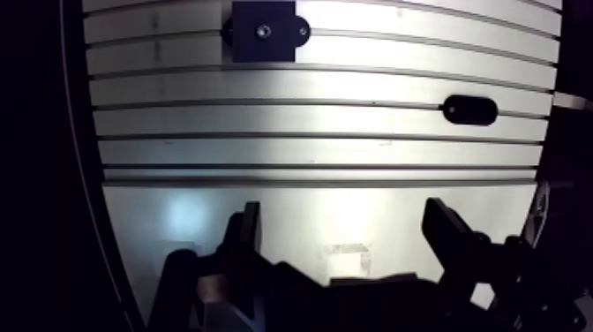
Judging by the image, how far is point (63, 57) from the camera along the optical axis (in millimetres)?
434

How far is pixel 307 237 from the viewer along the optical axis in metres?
0.557

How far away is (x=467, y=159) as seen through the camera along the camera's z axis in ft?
1.683

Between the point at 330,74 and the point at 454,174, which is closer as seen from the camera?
the point at 330,74

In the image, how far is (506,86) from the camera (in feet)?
1.523

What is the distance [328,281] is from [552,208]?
200.2cm

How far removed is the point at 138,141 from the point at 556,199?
2.326 metres

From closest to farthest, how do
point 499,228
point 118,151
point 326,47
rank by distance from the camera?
point 326,47 → point 118,151 → point 499,228

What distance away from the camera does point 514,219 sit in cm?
54.8

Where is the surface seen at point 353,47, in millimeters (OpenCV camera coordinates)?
(97, -170, 443)

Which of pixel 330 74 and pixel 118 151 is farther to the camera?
pixel 118 151

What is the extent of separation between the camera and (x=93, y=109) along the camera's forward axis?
47.3 centimetres

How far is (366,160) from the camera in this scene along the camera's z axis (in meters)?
0.512

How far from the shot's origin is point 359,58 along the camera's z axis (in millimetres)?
449

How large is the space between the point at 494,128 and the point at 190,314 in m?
0.565

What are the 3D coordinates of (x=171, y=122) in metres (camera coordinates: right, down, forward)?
(-0.167, -0.070, 0.484)

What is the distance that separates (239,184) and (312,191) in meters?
0.113

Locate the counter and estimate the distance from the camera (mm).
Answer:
(309, 150), 504 mm
